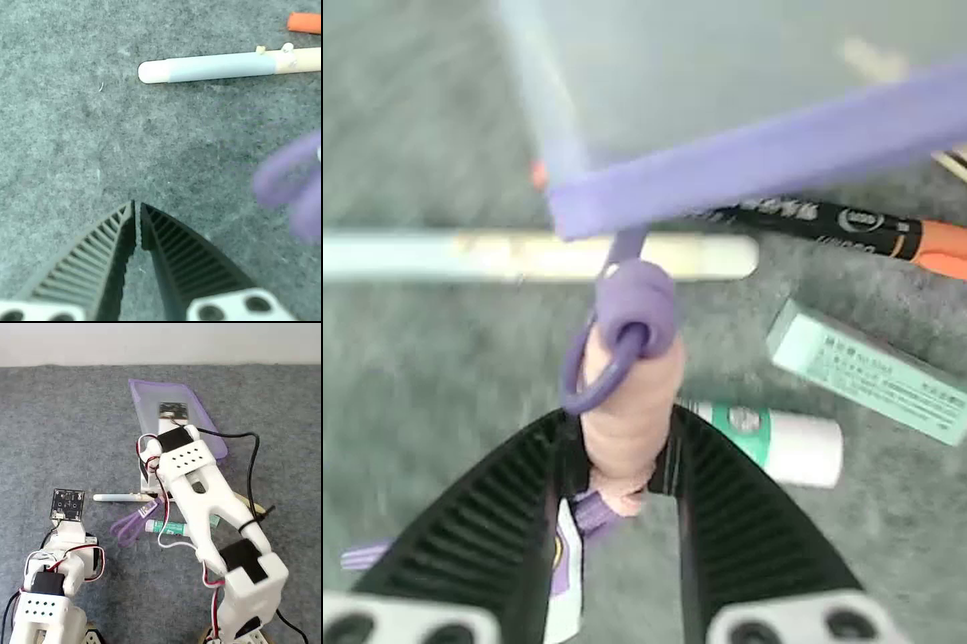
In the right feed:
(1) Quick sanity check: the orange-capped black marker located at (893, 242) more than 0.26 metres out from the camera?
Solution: No
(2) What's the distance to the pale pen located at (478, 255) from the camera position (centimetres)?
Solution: 17.0 centimetres
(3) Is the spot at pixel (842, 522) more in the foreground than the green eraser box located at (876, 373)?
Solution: No
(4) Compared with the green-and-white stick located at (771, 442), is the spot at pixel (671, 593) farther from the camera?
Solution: Yes
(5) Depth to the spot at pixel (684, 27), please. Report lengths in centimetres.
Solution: 15.3 centimetres
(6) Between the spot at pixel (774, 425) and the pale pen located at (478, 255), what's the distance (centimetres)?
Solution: 9.7 centimetres
